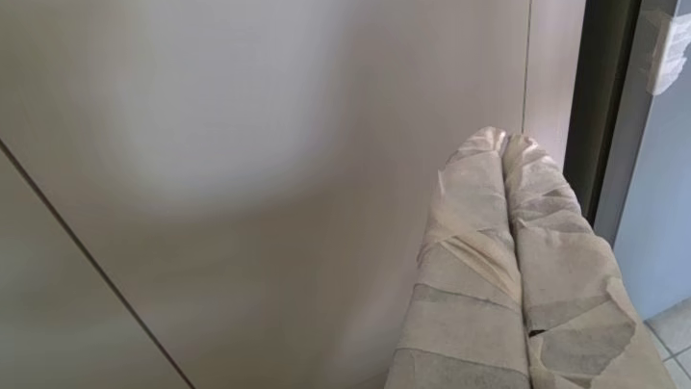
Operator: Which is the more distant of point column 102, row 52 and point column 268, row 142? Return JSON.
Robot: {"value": "point column 268, row 142"}
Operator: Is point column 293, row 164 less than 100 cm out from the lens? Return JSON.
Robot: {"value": true}
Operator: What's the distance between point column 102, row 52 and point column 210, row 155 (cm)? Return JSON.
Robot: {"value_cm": 11.9}
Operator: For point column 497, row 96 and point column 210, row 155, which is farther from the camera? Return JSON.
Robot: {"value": "point column 497, row 96"}
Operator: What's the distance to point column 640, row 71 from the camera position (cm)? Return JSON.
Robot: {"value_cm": 58.8}
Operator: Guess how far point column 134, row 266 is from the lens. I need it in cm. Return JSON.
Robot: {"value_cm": 55.9}
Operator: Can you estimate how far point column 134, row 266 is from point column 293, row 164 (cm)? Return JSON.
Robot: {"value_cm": 15.7}
